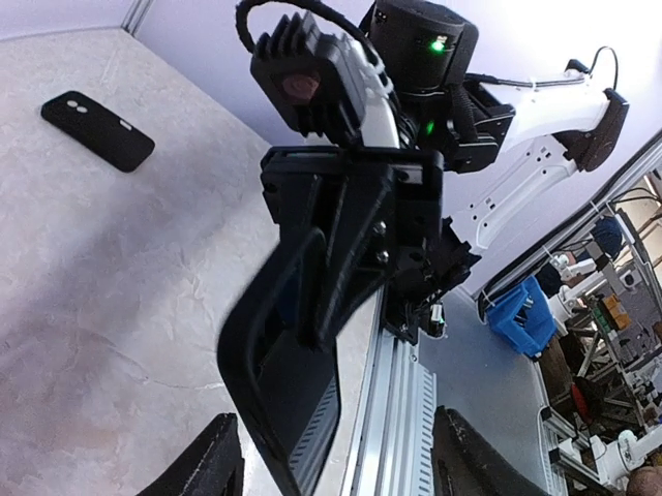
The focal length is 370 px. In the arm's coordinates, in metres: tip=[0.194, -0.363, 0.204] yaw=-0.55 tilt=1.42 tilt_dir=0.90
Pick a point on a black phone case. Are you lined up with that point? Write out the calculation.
Black phone case: pixel (101, 131)
Spot straight below the gripper: (280, 457)
Offset right in the picture ≈ -0.214 m
Offset up in the picture ≈ 0.331 m
Picture right, in the arm's axes = (cos(yaw), sin(yaw)) = (cos(-0.55), sin(-0.55)) = (0.853, -0.523)
Picture up, in the arm's axes = (-sin(yaw), cos(yaw)) = (0.523, 0.853)
Move = offset right * picture right + offset up * picture up = -0.214 * (0.853, -0.523) + 0.331 * (0.523, 0.853) = (-0.009, 0.394) m
Target = tip + move = (0.194, -0.363) + (-0.009, 0.394) = (0.185, 0.031) m
Length of the move = sqrt((-0.009)^2 + 0.394^2) = 0.394 m
Lined up (within 0.02 m)? 0.394 >= 0.02, so no
